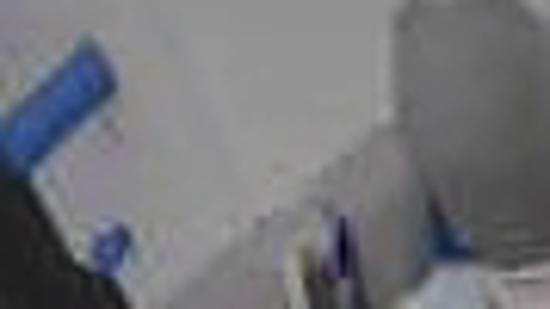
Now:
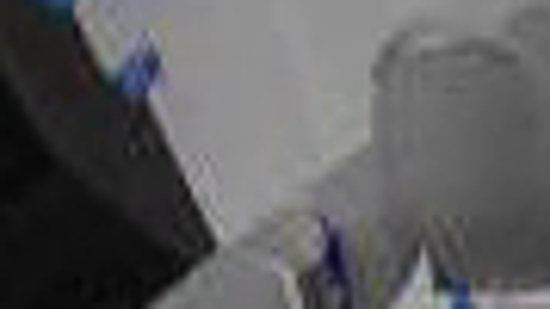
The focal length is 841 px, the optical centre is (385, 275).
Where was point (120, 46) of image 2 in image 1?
[86, 223]
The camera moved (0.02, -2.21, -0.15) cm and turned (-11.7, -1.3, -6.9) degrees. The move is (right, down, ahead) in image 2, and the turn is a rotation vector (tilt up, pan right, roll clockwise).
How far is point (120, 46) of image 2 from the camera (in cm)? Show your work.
In image 1: (86, 223)
Lens distortion: too large to triangulate
Depth by eye ≈ 33.2 cm
